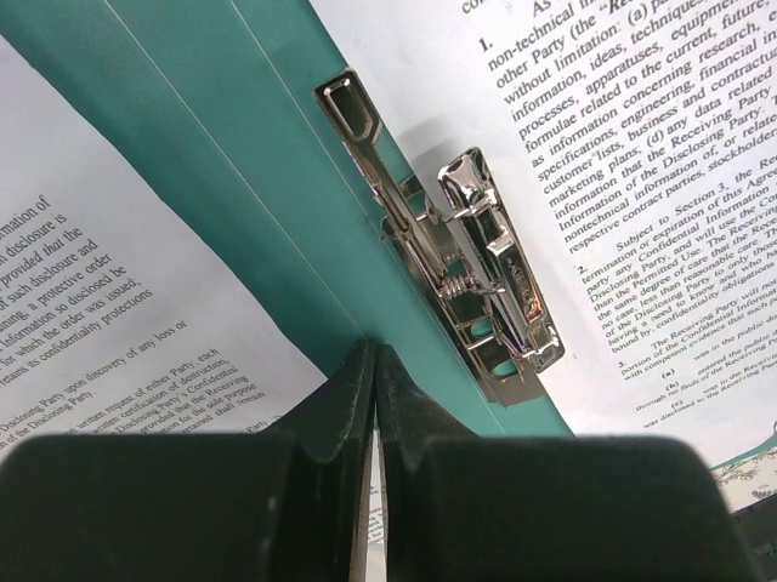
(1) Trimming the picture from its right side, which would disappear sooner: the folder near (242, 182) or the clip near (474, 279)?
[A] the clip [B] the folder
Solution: [A] the clip
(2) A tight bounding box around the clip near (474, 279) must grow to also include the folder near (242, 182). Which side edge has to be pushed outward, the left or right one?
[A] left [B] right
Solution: [A] left
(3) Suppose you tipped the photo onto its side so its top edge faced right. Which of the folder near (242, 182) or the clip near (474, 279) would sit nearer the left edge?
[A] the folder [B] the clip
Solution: [B] the clip
